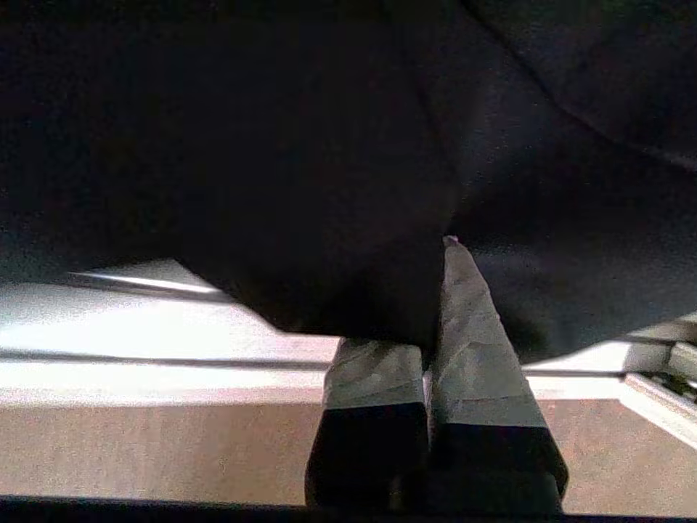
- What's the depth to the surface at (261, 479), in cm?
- Approx. 38.1 cm
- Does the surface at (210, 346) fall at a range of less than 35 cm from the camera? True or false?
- True
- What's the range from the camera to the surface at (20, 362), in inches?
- Approx. 9.2 in
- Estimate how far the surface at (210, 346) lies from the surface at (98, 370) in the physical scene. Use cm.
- Approx. 5.8 cm
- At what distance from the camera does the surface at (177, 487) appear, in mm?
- Approx. 350 mm
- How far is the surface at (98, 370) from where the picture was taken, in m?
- Approx. 0.252 m
